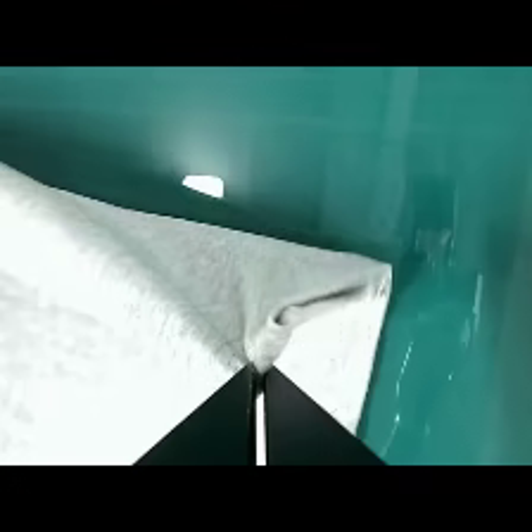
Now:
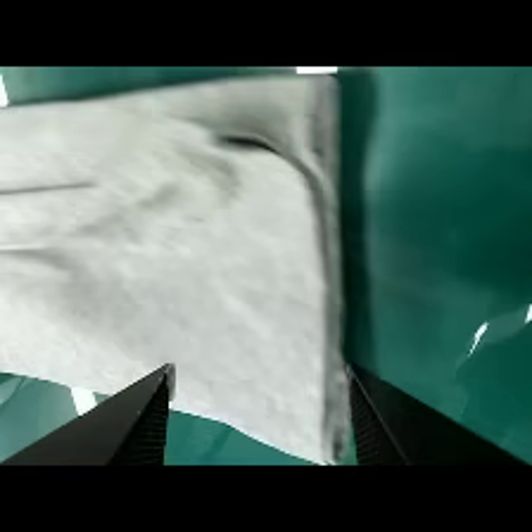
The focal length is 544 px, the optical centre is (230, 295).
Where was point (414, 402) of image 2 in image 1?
on the gripper
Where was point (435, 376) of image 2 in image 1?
out of view
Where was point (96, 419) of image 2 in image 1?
on the gripper
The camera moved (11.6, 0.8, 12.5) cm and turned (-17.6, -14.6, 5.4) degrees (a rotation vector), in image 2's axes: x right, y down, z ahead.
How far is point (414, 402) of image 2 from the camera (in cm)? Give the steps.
Same point in image 1: it moves with the camera, so can't triangulate
Depth: about 13.3 cm
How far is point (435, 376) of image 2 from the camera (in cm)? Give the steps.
Same point in image 1: out of view, so can't triangulate
Depth: about 21.1 cm
